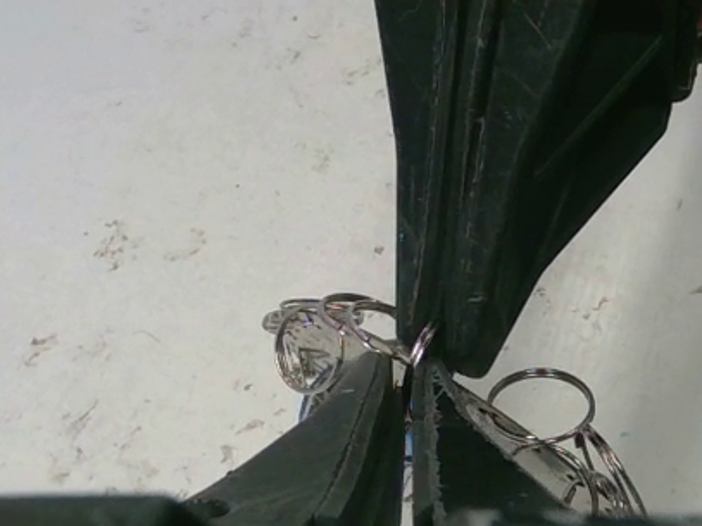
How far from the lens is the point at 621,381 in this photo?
30.6 centimetres

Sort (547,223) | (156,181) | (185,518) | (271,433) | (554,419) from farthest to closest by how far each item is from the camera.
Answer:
(156,181) > (271,433) > (554,419) > (547,223) > (185,518)

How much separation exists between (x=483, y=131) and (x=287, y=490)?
0.076 metres

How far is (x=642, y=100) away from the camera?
157 millimetres

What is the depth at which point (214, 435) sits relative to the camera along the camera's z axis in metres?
0.350

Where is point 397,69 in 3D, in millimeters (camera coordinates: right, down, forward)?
(9, -35, 137)

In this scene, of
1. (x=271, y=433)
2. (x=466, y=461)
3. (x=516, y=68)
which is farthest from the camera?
(x=271, y=433)

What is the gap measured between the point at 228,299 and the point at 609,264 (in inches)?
7.59

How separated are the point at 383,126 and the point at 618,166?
0.937 ft

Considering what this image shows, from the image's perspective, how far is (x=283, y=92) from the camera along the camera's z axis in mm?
482

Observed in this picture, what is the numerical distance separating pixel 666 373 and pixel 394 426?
0.220 m

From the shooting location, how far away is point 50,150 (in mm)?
515

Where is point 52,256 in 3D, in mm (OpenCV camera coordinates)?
(-172, -4, 453)

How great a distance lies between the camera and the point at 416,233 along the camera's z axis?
0.463 feet

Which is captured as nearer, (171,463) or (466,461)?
(466,461)

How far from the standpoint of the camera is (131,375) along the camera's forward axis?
38.5 centimetres

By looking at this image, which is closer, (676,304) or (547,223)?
(547,223)

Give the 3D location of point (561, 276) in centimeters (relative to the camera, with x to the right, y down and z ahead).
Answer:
(10.0, 0.7, 34.6)

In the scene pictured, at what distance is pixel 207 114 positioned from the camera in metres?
0.491

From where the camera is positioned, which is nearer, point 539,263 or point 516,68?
point 516,68

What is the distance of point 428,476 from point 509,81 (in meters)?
0.073

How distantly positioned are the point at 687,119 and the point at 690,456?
18.6 centimetres

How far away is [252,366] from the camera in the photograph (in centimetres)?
36.6
